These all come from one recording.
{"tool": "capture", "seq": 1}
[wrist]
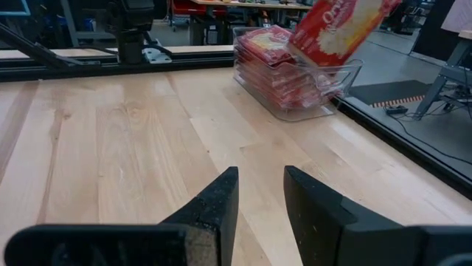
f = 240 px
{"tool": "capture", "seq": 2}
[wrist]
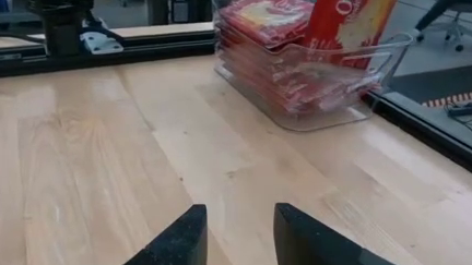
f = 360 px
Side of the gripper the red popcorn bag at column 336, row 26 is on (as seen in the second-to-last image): right
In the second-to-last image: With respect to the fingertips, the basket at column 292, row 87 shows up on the right side of the frame.
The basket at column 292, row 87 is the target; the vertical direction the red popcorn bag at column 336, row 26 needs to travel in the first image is down.
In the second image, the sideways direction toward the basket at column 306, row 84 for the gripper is right.
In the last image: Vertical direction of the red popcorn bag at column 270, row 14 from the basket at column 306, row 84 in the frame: up
